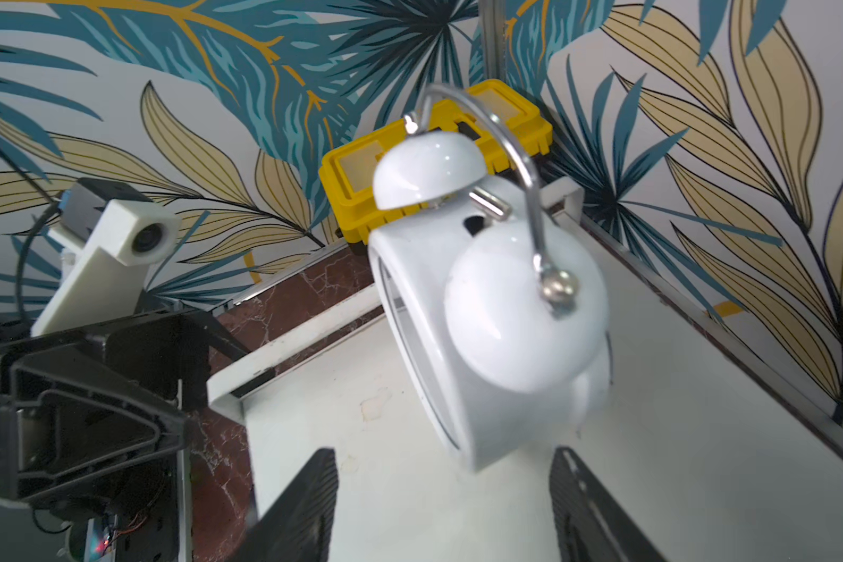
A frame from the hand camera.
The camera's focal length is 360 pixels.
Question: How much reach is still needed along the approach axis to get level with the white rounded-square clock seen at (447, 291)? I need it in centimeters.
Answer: 1.7 cm

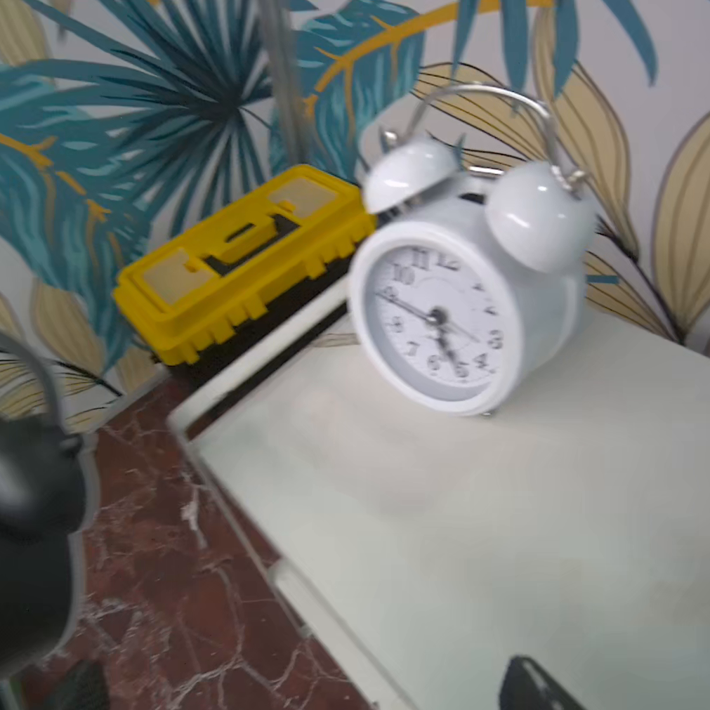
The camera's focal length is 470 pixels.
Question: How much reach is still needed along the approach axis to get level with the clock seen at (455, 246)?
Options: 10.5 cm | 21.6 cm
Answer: 10.5 cm

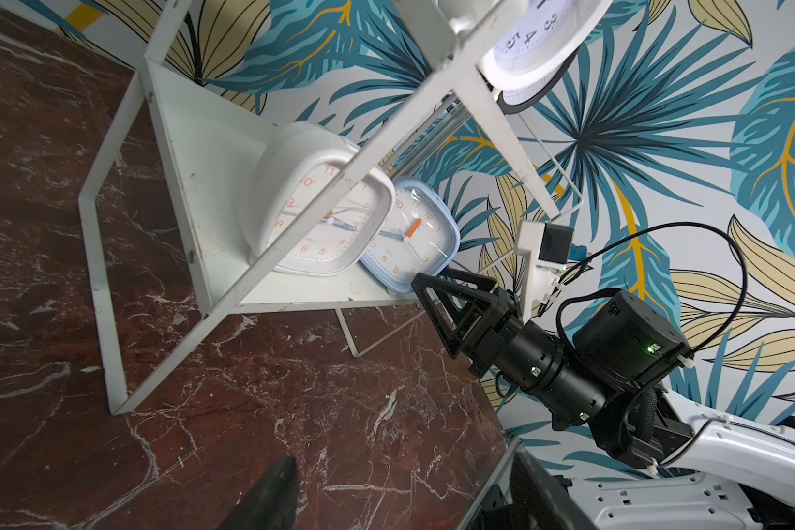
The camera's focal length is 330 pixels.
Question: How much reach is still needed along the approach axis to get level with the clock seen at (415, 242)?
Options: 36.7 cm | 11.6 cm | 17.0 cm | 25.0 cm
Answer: 25.0 cm

